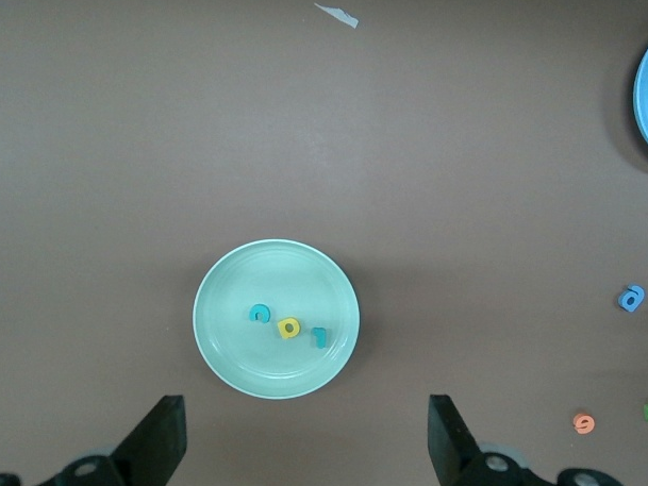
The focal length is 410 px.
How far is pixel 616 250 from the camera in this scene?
1.690ft

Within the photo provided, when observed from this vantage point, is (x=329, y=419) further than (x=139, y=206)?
Yes

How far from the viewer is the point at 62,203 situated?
499 millimetres

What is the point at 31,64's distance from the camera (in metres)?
0.482

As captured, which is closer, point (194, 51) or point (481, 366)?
point (194, 51)

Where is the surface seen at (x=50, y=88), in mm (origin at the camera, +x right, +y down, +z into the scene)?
(-317, -179, 485)

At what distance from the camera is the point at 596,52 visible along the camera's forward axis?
0.489m

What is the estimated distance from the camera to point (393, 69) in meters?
0.488

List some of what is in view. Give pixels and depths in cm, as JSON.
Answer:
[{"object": "green plate", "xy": [223, 340], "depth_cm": 51.3}]

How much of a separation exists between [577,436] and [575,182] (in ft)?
1.121

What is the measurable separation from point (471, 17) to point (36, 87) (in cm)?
51.5

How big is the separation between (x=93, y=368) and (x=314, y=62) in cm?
46.7

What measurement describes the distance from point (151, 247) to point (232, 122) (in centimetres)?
18.0

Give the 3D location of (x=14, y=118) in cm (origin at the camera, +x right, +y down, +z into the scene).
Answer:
(-36.1, -14.5, 48.8)

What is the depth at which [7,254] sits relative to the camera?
0.505 m

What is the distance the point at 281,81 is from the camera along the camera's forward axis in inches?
19.19

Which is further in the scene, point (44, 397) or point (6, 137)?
point (44, 397)

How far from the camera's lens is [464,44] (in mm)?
485
